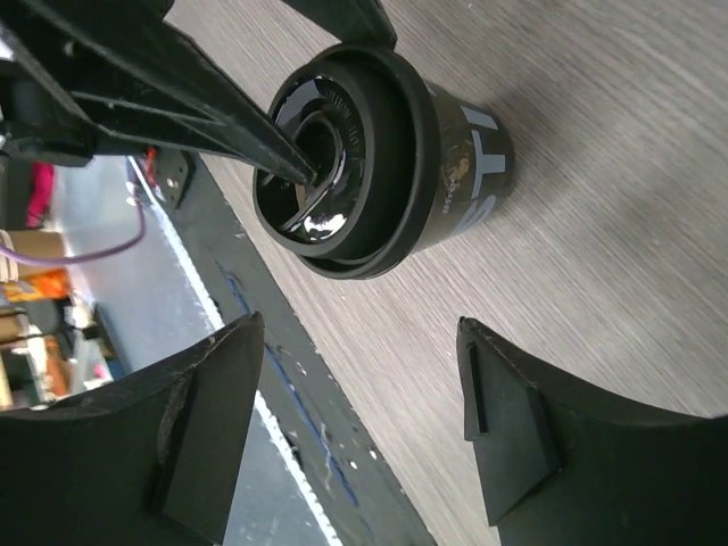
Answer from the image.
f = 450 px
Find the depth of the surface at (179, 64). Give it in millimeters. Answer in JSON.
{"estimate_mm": 121}
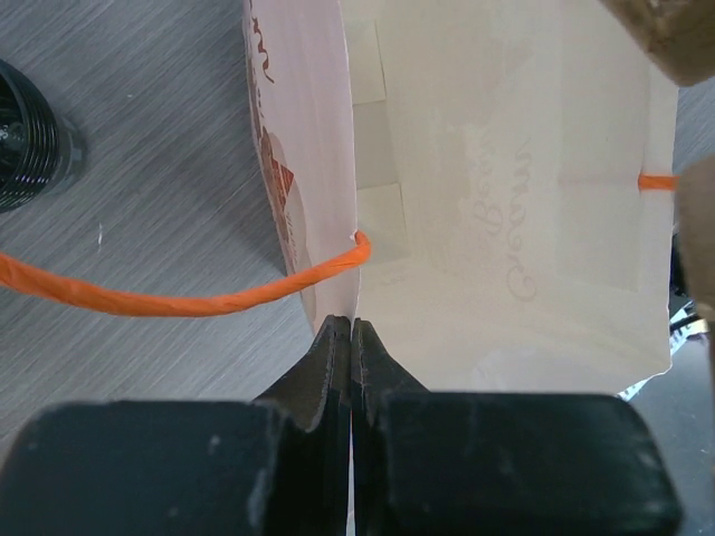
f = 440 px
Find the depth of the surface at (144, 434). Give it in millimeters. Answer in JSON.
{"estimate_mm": 32}
